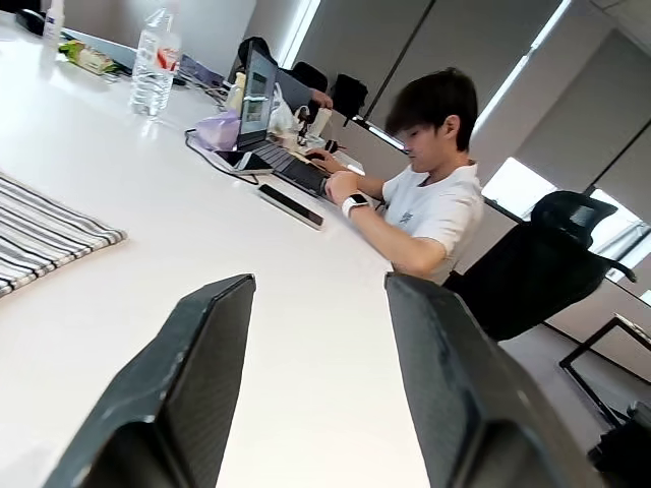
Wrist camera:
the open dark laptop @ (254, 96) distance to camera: 0.80 metres
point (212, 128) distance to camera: 0.67 metres
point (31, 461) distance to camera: 0.16 metres
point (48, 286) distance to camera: 0.24 metres
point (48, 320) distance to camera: 0.22 metres
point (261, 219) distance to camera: 0.53 metres
